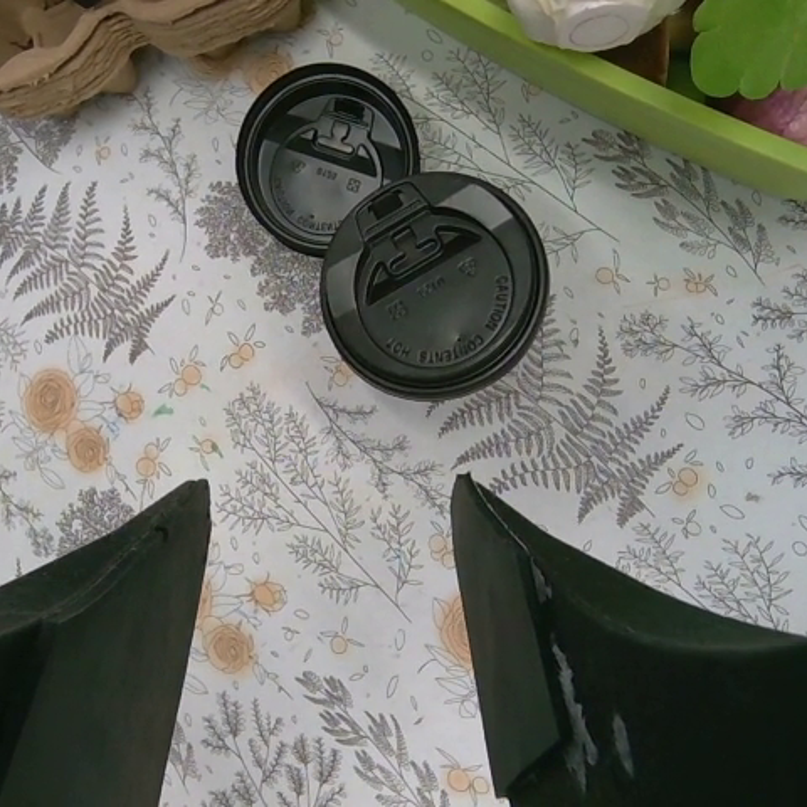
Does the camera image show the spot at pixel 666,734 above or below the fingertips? below
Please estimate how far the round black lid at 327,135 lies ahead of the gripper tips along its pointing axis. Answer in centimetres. 24.9 centimetres
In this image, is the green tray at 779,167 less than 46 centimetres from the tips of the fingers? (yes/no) yes
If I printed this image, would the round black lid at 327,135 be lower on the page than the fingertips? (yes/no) no
